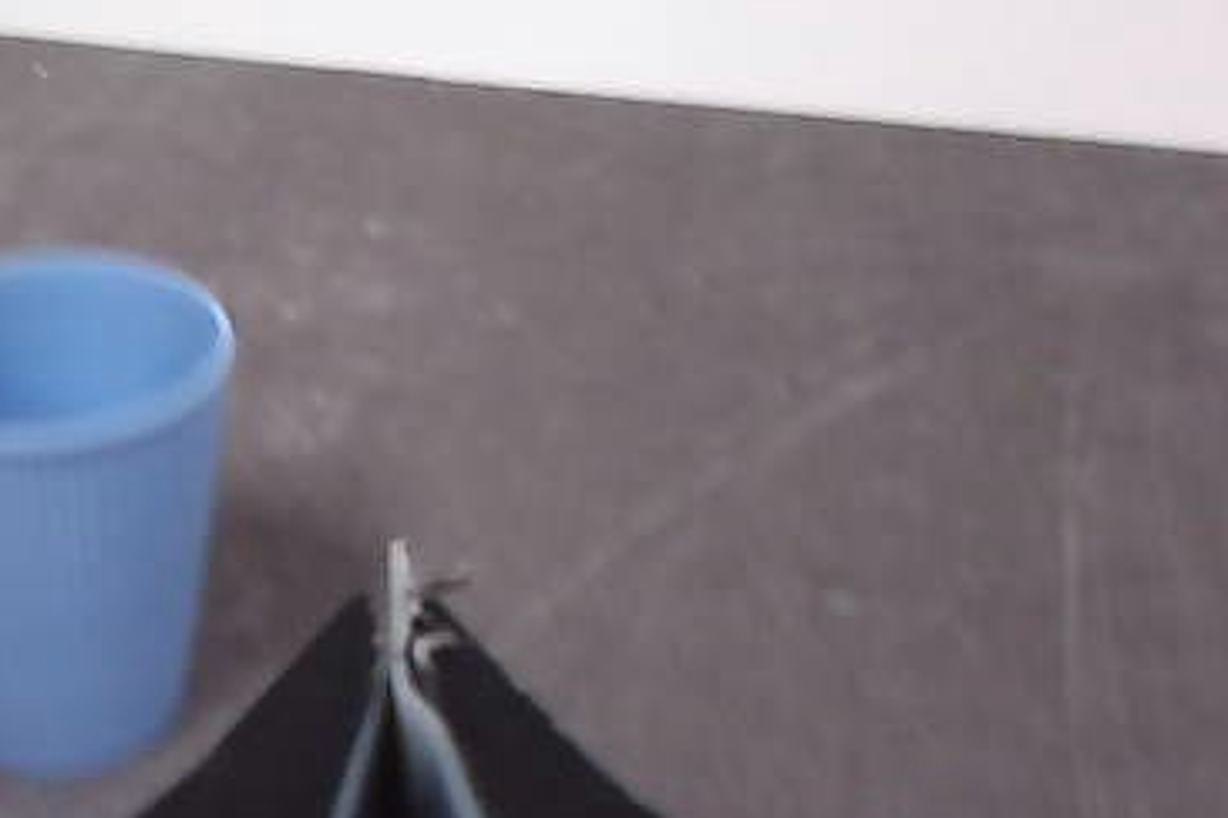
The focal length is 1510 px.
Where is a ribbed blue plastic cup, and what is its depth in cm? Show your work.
Position in the image: (38, 388)
Edges: (7, 254), (159, 735)
Span in the image = sqrt((159 - 7)^2 + (735 - 254)^2) = 504 px
Actual span: about 12.3 cm
Depth = focal length * actual span / span in the image = 1510 * 12.3 / 504 = 36.9 cm
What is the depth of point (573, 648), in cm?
40.7
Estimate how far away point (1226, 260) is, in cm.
63.1
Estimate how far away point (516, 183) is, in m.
0.67
